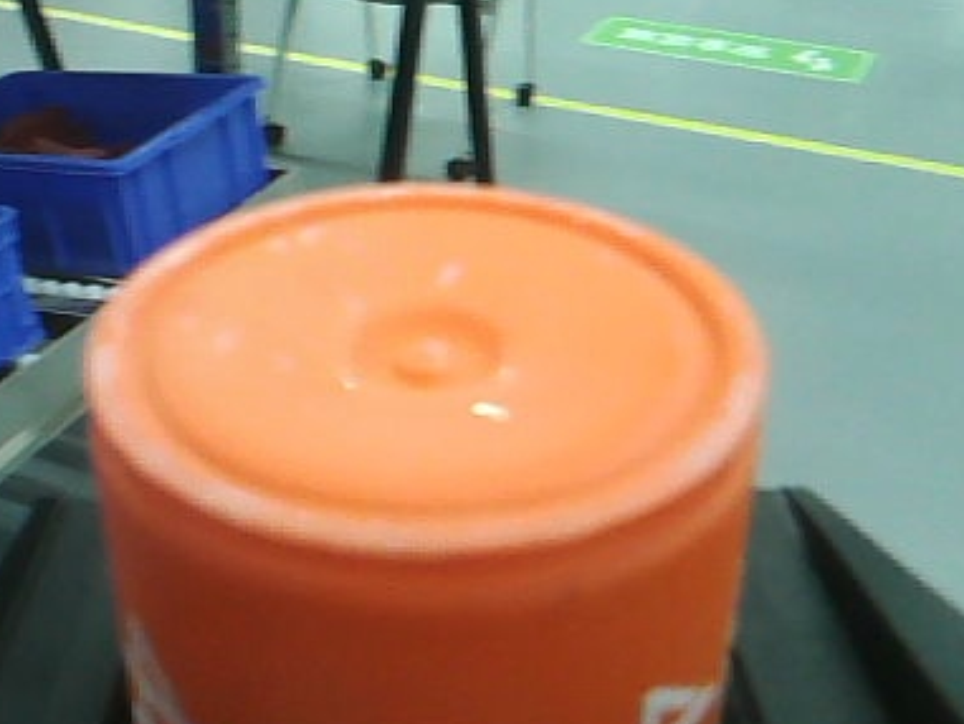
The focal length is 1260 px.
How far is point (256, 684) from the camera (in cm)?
7.7
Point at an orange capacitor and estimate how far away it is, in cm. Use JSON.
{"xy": [426, 507], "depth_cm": 7.4}
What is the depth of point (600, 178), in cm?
271.0
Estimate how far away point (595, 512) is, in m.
0.07
